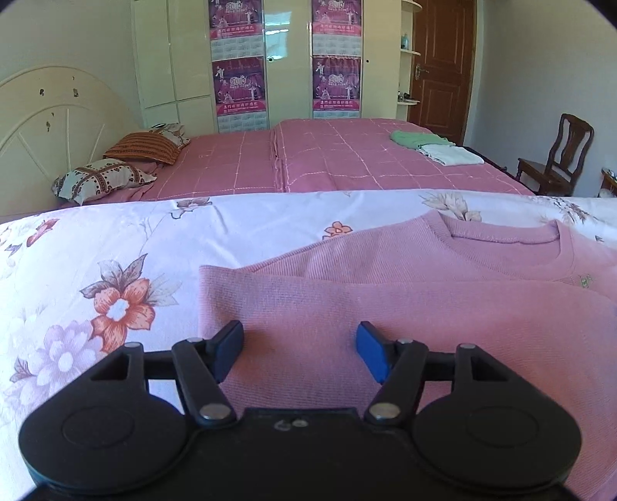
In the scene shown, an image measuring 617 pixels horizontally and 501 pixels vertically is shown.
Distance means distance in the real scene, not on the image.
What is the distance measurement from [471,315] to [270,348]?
117mm

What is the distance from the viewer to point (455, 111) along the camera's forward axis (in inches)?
98.70

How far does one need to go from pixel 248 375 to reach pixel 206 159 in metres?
1.262

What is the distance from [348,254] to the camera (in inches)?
7.47

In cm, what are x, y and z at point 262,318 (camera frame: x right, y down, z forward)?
(-2.1, 3.0, 14.9)

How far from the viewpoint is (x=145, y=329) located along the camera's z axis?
0.144 metres

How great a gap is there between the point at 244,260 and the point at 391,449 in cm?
15.6

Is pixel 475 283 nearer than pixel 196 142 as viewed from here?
Yes

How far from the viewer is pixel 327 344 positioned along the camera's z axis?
0.454 feet

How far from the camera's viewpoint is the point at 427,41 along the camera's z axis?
6.522 ft

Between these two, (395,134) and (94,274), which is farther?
(395,134)

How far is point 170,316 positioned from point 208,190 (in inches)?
33.74

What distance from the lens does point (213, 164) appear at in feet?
3.748

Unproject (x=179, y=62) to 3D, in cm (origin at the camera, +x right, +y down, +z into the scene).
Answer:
(-88.0, -142.5, 154.5)

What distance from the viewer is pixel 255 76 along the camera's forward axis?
1743mm

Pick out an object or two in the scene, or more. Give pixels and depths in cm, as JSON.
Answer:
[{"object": "floral sheet", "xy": [115, 246], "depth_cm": 20.1}]

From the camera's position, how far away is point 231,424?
0.055m
